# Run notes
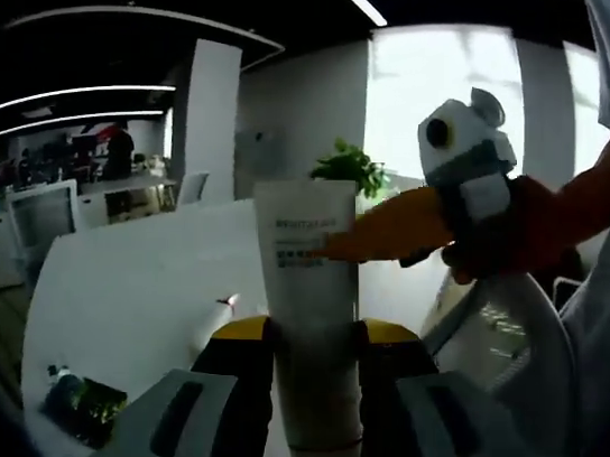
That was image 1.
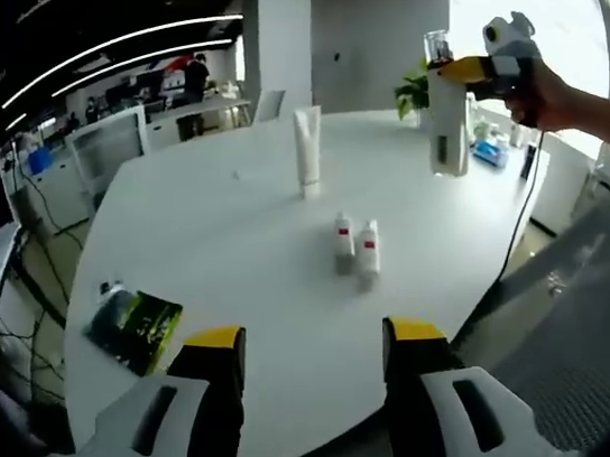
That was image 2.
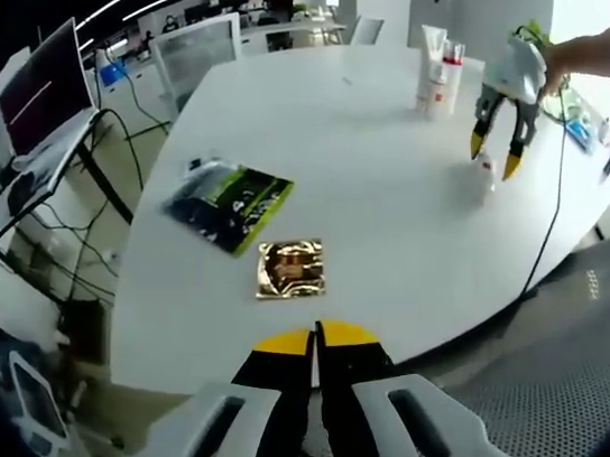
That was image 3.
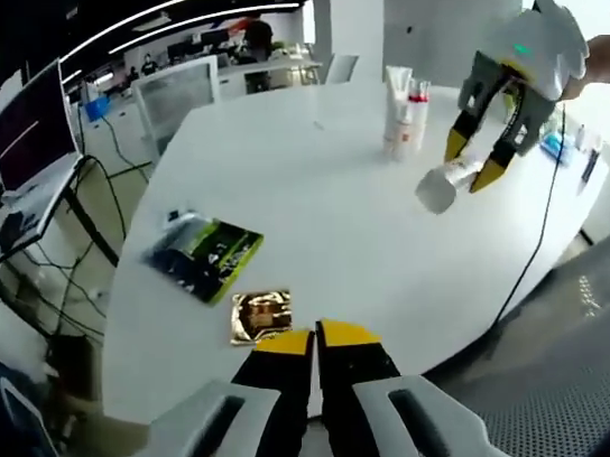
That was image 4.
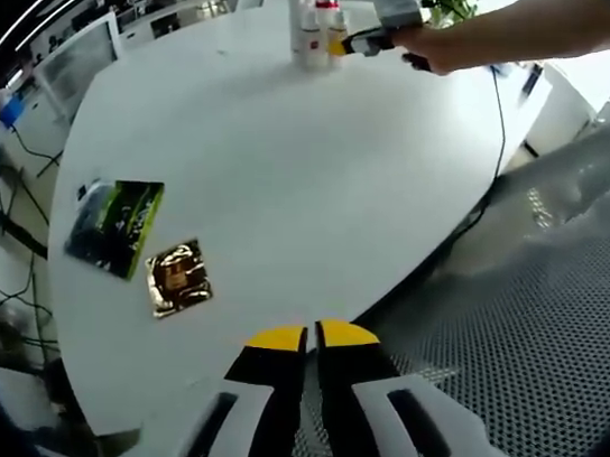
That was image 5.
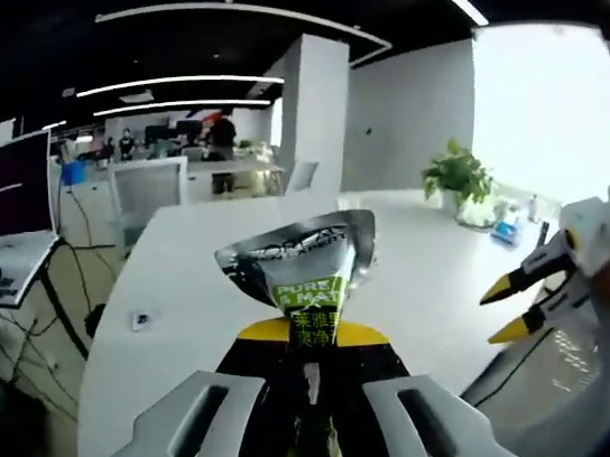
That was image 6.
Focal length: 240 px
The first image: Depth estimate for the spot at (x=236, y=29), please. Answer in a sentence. It's about 83.0 in away.
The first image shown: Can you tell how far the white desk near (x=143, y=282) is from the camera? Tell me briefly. 18.9 in.
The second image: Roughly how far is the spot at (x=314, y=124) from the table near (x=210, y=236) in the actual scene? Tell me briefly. Somewhere around 10.9 in.
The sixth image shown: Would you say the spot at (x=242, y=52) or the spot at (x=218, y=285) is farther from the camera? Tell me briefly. The spot at (x=242, y=52).
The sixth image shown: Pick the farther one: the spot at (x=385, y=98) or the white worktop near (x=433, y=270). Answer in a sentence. The spot at (x=385, y=98) is further away.
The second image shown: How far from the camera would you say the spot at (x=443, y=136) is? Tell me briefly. Around 7.6 in.
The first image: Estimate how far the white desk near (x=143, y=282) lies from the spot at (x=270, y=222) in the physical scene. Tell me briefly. 22.3 in or so.
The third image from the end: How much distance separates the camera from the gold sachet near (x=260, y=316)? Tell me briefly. Roughly 9.2 in.
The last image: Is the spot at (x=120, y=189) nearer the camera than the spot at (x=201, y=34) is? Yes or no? Yes.
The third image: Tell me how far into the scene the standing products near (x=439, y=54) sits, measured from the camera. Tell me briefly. About 11.5 in.
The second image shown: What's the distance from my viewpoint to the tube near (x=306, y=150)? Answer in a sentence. It's 16.9 in away.
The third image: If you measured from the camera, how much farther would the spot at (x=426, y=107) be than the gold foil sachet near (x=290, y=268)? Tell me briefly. Roughly 5.5 in.
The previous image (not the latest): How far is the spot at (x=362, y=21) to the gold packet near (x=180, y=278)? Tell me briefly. About 35.3 in, straight-line.
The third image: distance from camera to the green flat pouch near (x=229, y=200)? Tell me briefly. 11.2 in, roughly.
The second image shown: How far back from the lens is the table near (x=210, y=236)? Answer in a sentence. The camera is 15.6 in from the table near (x=210, y=236).
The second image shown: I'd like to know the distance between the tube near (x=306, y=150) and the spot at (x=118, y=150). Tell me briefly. Approximately 40.5 in.
